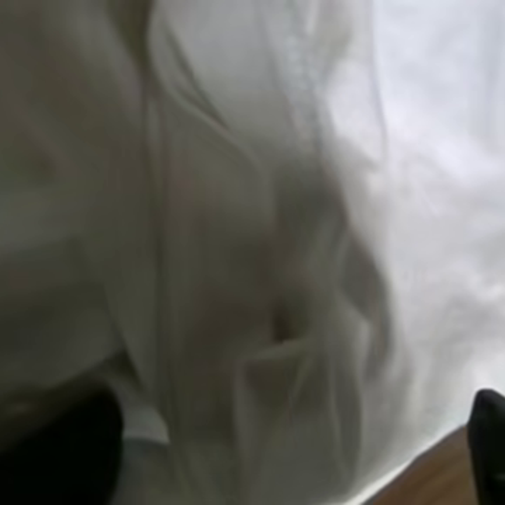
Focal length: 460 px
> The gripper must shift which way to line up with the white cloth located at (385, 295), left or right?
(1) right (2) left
(1) right
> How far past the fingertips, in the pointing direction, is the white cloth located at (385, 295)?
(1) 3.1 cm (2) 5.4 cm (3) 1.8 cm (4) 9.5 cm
(1) 3.1 cm
